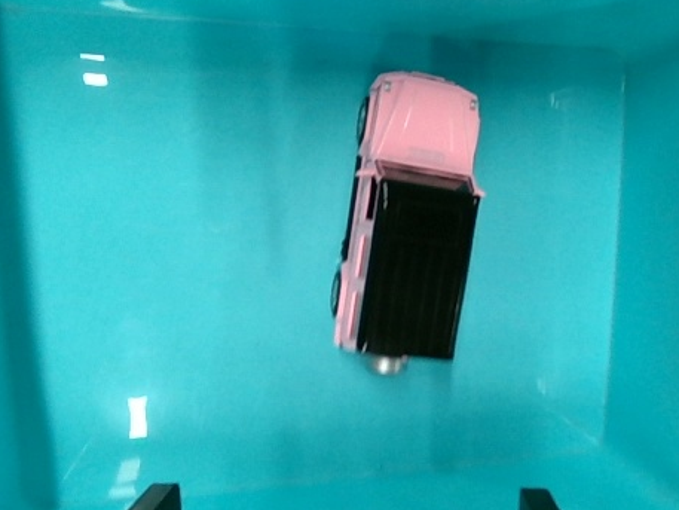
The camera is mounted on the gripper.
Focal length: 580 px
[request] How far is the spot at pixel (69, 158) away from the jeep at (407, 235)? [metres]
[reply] Between the spot at pixel (69, 158) and the jeep at (407, 235), the distance is 0.149 metres.
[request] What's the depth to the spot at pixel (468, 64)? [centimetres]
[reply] Measured from the camera, the spot at pixel (468, 64) is 27.8 centimetres away.
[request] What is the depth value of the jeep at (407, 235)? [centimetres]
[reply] From where the picture was taken, the jeep at (407, 235) is about 23.6 centimetres away.
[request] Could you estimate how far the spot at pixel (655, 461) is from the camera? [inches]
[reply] Relative to the camera, the spot at pixel (655, 461) sits at a depth of 10.4 inches.
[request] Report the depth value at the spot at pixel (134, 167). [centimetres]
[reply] Along the camera's viewing axis, the spot at pixel (134, 167) is 26.3 centimetres out.
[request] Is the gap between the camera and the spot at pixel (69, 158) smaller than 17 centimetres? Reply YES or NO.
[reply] NO
